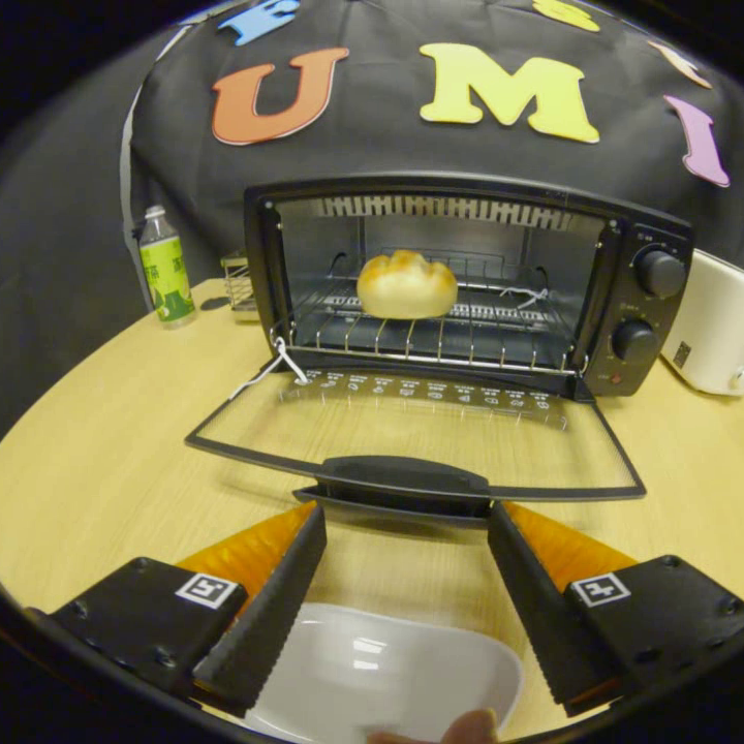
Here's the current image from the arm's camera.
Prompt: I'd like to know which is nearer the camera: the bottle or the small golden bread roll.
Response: the small golden bread roll

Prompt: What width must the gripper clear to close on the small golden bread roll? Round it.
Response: Probably around 7 centimetres.

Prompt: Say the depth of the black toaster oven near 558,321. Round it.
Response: 29 centimetres, roughly.

